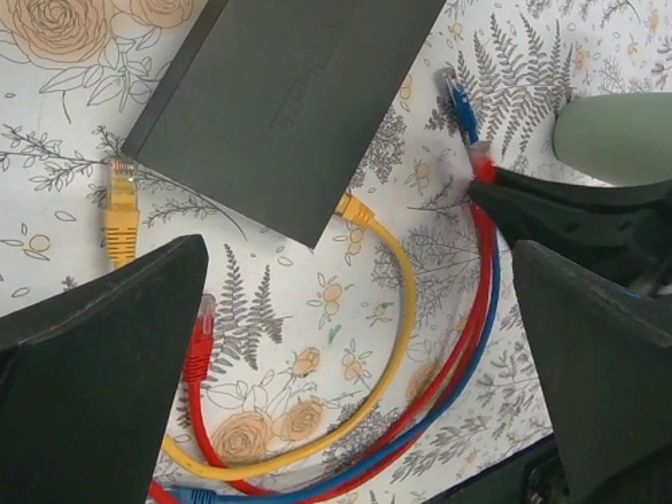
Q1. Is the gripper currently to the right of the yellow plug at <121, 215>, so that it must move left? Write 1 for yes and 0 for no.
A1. 1

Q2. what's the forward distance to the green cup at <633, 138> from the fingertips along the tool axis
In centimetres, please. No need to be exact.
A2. 17

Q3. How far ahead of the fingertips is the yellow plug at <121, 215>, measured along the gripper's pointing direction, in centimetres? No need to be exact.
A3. 5

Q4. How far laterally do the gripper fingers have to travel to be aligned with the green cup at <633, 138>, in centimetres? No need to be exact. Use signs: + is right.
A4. +18

